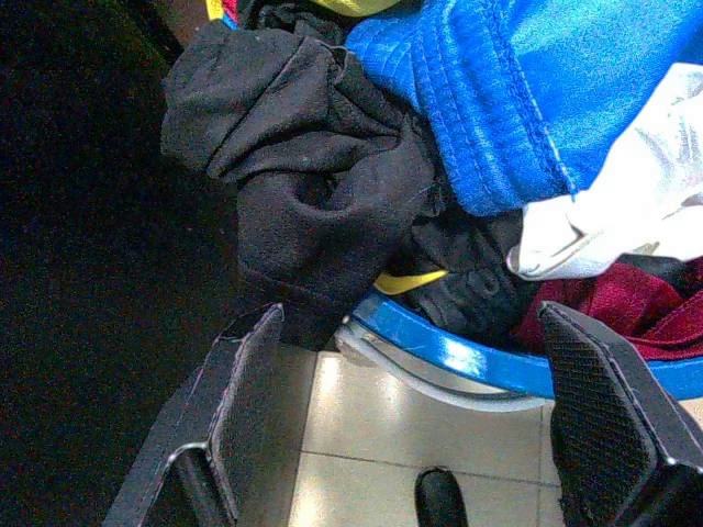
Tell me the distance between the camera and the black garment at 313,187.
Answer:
169 millimetres
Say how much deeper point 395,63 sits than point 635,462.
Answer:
98 millimetres
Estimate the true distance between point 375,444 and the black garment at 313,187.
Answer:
565 millimetres
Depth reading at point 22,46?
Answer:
156 millimetres
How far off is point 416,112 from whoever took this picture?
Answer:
168 millimetres
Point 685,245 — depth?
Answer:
183 millimetres
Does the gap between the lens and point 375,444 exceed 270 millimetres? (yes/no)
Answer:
yes
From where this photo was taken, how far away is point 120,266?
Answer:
214 millimetres
